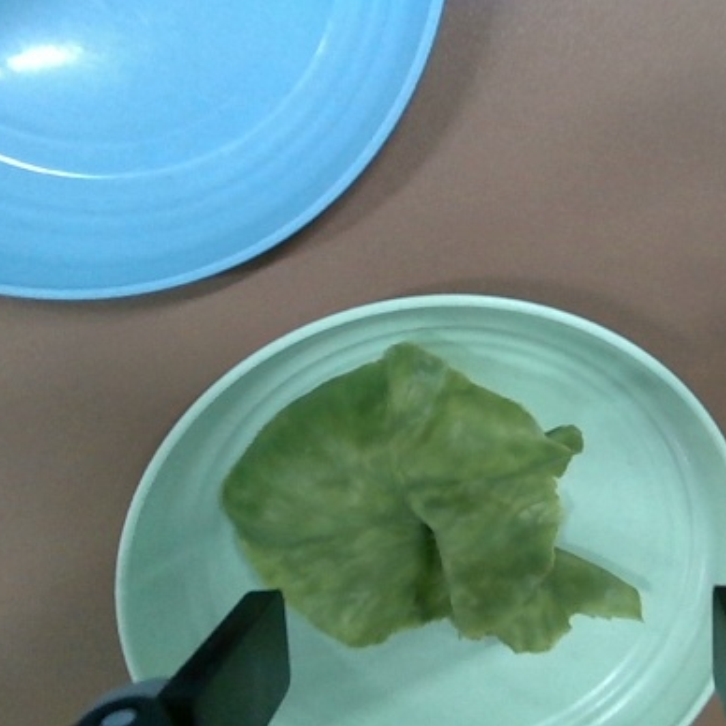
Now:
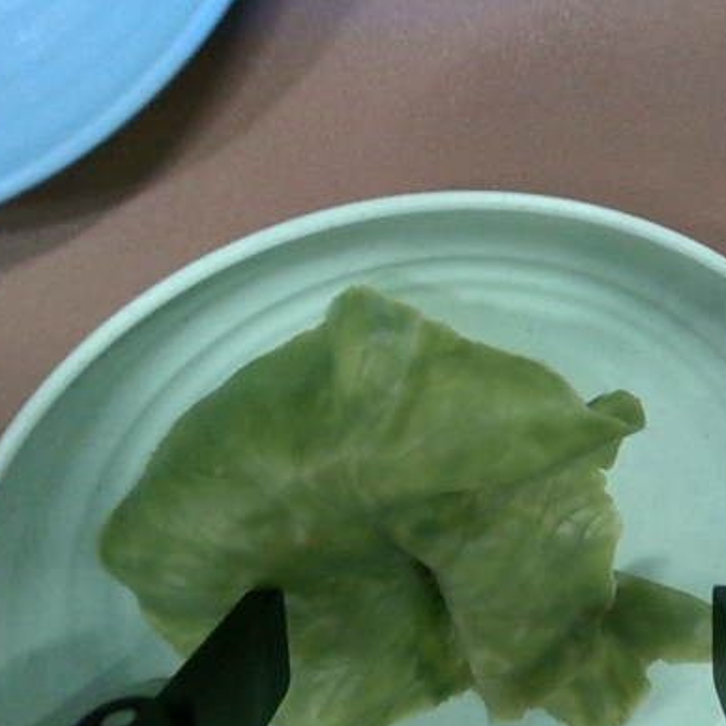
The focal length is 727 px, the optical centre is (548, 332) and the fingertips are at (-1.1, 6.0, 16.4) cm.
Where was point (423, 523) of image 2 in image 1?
[432, 499]
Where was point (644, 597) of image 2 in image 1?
[574, 567]
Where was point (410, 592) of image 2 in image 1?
[418, 544]
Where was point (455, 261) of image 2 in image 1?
[472, 329]
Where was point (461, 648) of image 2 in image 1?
[445, 586]
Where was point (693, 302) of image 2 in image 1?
[627, 374]
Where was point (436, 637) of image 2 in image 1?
[430, 577]
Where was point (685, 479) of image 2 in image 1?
[612, 490]
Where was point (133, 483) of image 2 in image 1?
[245, 448]
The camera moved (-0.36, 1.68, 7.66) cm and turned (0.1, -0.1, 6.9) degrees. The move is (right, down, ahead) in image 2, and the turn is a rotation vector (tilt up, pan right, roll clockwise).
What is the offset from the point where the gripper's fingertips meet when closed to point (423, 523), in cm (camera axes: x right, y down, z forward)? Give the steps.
Match in image 1: (432, 499)
Lens distortion: small
With the camera's turn undone = (432, 499) rotated by (-0.1, 0.1, -6.9) degrees = (454, 513)
Shift in x = 454 - 423 = 31 px
Pixels from centre = 454 - 548 = -94 px
Depth = (focal length * move right - pixels from centre * move ahead) / shift = (727 * (-0.36) - (-94) * 7.66) / 31 = (-261.72 - (-720.04)) / 31 = 458.32 / 31 = 14.8 cm
Right of the camera = (x - centre x) * depth / focal length = (423 - 548) * 14.8 / 727 = -2.5 cm
Down from the camera = (y - centre y) * depth / focal length = (523 - 332) * 14.8 / 727 = 3.9 cm
From the fingertips = (right, down, depth) - fingertips = (-2.5, 3.9, 14.8) - (-1.1, 6.0, 16.4) = (-1.4, -2.1, -1.6) cm
Between the fingers? no
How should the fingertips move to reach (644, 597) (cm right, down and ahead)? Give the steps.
Match in image 1: (574, 567)
Lens distortion: small
With the camera's turn undone = (574, 567) rotated by (-0.1, 0.1, -6.9) degrees = (603, 564)
Shift in x = 603 - 644 = -41 px
Pixels from centre = 603 - 548 = 55 px
Depth = (focal length * move right - pixels from centre * move ahead) / shift = (727 * (-0.36) - 55 * 7.66) / (-41) = (-261.72 - 421.3) / (-41) = -683.02 / (-41) = 16.7 cm
Right of the camera = (x - centre x) * depth / focal length = (644 - 548) * 16.7 / 727 = 2.2 cm
Down from the camera = (y - centre y) * depth / focal length = (597 - 332) * 16.7 / 727 = 6.1 cm
From the fingertips = (right, down, depth) - fingertips = (2.2, 6.1, 16.7) - (-1.1, 6.0, 16.4) = (3.3, 0.1, 0.3) cm
Between the fingers? maybe
